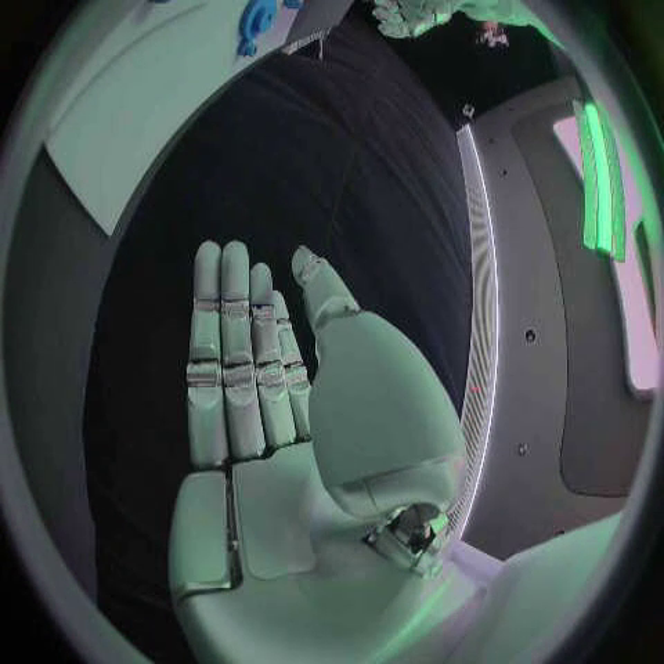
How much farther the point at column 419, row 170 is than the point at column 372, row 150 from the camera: 20.4 centimetres.
